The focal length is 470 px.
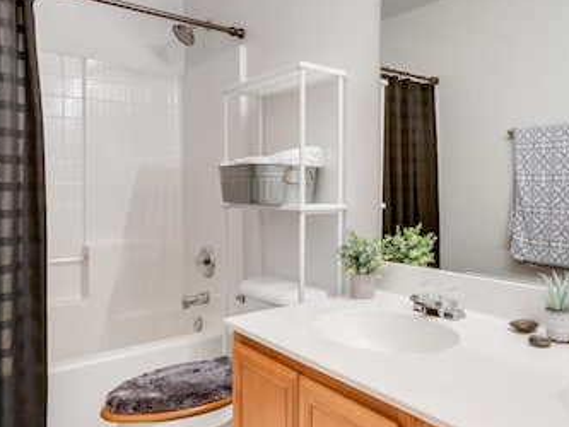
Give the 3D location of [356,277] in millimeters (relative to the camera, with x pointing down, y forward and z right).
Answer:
(209, 1529, 245)

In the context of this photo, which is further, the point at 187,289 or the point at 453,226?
the point at 187,289

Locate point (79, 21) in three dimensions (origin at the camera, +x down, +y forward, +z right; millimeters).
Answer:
(-985, 2624, -1000)

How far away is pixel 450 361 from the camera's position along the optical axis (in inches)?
36.7

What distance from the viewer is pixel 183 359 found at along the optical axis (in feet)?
7.38

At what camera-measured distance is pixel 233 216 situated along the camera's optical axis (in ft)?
7.85

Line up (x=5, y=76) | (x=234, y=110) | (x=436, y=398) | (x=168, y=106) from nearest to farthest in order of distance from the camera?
(x=436, y=398), (x=5, y=76), (x=234, y=110), (x=168, y=106)

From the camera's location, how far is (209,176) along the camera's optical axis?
2.64 meters

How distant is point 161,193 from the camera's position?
2.87 m

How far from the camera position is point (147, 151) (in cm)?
283

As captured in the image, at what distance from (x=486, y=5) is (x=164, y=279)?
2.26 metres

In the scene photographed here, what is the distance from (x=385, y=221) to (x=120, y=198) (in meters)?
1.70

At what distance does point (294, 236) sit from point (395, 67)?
83 centimetres

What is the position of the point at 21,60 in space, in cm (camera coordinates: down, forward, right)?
(-60, 206, -98)

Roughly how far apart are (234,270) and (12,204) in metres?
0.92

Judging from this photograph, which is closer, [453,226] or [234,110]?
[453,226]

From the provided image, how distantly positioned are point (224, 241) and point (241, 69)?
0.85 m

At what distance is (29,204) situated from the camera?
81.8 inches

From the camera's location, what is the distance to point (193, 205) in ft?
9.18

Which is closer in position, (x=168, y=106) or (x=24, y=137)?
(x=24, y=137)

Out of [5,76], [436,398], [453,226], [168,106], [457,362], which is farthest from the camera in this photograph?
[168,106]

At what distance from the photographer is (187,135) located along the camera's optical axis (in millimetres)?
2849

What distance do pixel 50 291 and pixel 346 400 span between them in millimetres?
2080
